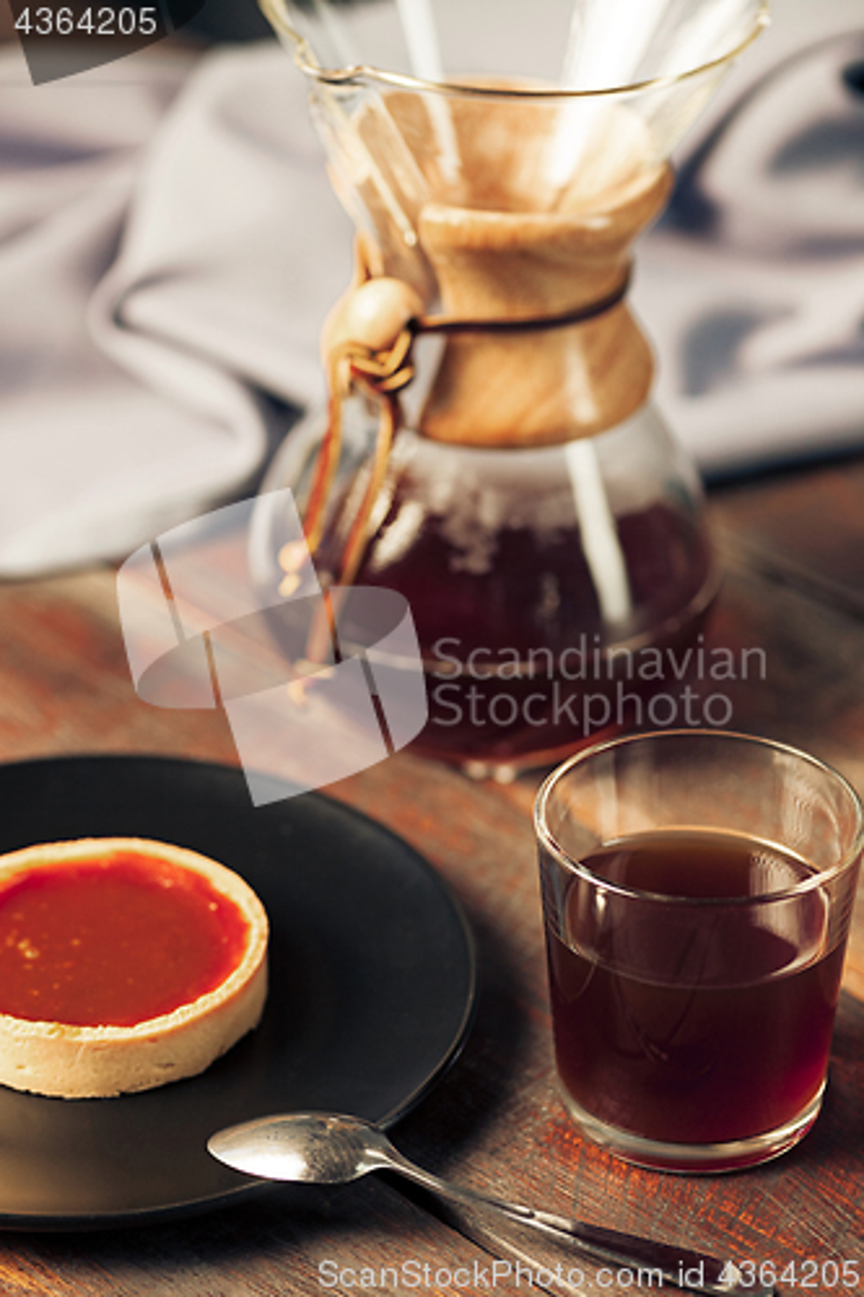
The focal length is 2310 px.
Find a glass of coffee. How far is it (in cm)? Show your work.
Location: (696, 942)
Endpoints: (691, 1171), (701, 735)
Size in pixels = sqrt((701 - 691)**2 + (1171 - 735)**2) = 436 px
Real size ~ 10.3 cm
Depth = focal length * real size / size in pixels = 2310 * 10.3 / 436 = 54.6 cm
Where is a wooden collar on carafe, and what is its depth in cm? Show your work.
Location: (494, 333)
Endpoints: (312, 483), (670, 182)
Size in pixels = sqrt((670 - 312)**2 + (483 - 182)**2) = 468 px
Real size ~ 13.1 cm
Depth = focal length * real size / size in pixels = 2310 * 13.1 / 468 = 64.7 cm
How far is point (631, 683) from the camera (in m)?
0.678
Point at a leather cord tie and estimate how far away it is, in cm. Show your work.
Location: (382, 380)
Endpoints: (281, 564), (626, 271)
Size in pixels = sqrt((626 - 281)**2 + (564 - 271)**2) = 453 px
Real size ~ 12.6 cm
Depth = focal length * real size / size in pixels = 2310 * 12.6 / 453 = 64.3 cm
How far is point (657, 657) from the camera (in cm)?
67.9
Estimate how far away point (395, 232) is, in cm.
64.8
